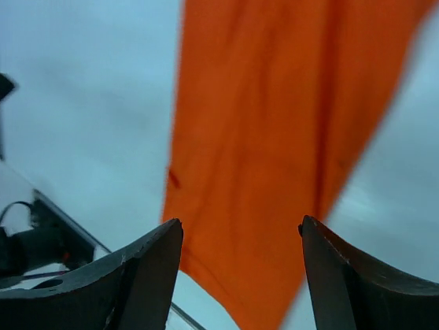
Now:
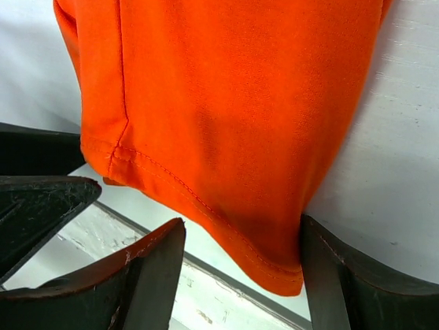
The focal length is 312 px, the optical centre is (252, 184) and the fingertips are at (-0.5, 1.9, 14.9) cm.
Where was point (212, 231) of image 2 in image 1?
[226, 305]
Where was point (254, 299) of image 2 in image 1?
out of view
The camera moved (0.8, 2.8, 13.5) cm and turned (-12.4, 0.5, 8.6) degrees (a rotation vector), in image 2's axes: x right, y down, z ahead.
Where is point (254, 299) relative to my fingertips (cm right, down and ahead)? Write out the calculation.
Match in image 1: out of view, so can't triangulate
Depth by eye ≈ 20.2 cm
Right of the camera = (x − centre x) × depth / focal length = (254 − 252) × 20.2 / 312 = 0.1 cm
Down from the camera = (y − centre y) × depth / focal length = (299 − 184) × 20.2 / 312 = 7.4 cm
From the fingertips = (right, down, depth) − fingertips = (0.1, 7.4, 20.2) − (-0.5, 1.9, 14.9) = (0.6, 5.5, 5.3) cm
Between the fingers? no
